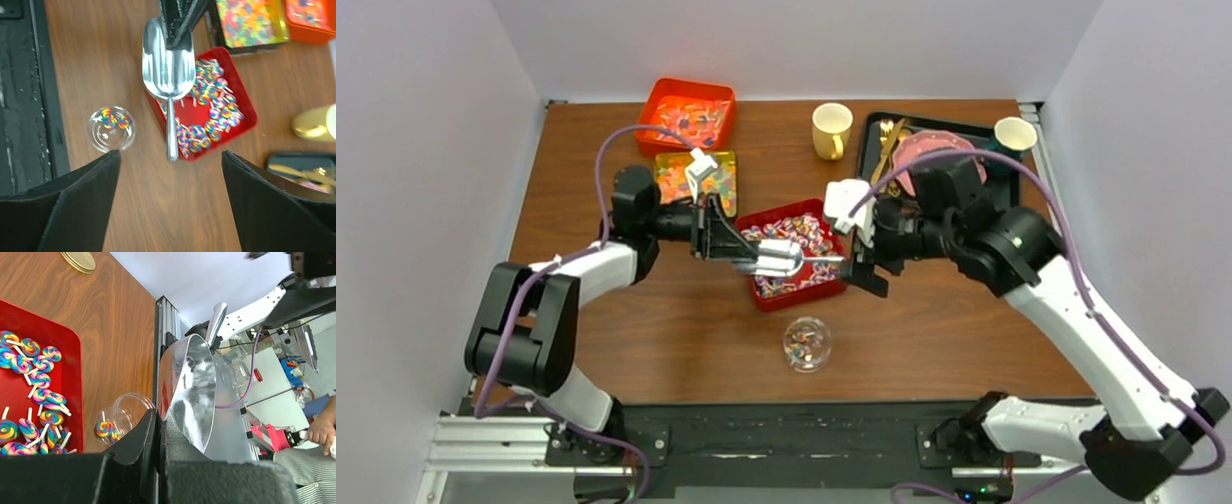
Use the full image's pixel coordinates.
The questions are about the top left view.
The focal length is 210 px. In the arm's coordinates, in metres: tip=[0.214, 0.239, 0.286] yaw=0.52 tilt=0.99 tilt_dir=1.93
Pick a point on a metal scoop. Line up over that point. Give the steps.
Metal scoop: pixel (168, 68)
Spot straight below the gripper: (139, 150)
Gap right in the picture ≈ 0.016 m
Gap up in the picture ≈ 0.094 m
Picture right, in the arm's axes = (cos(yaw), sin(yaw)) = (cos(0.52), sin(0.52)) = (0.868, 0.497)
Picture up, in the arm's axes = (-sin(yaw), cos(yaw)) = (-0.497, 0.868)
Move = gap right * picture right + gap up * picture up = 0.016 * (0.868, 0.497) + 0.094 * (-0.497, 0.868) = (-0.033, 0.090) m
Target = tip + move = (0.214, 0.239) + (-0.033, 0.090) = (0.181, 0.329) m
Distance to move = sqrt((-0.033)^2 + 0.090^2) = 0.096 m
Lined up before the move (within 0.02 m)? 0.096 >= 0.02, so no
